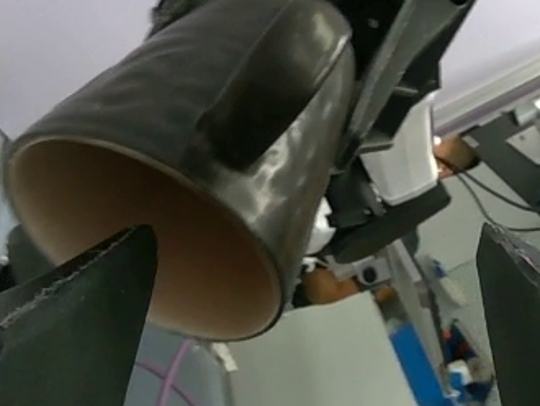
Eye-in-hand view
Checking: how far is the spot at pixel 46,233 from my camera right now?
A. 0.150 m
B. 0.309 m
A. 0.150 m
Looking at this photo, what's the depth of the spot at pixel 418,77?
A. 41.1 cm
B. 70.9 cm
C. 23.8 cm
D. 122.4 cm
C. 23.8 cm
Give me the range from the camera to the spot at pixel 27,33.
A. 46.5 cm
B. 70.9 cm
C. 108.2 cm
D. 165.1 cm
B. 70.9 cm
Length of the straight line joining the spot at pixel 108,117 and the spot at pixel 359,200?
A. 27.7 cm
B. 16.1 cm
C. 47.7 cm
C. 47.7 cm
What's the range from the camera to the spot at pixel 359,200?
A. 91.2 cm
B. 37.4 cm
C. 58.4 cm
C. 58.4 cm
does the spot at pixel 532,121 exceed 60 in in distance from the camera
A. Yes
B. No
B. No
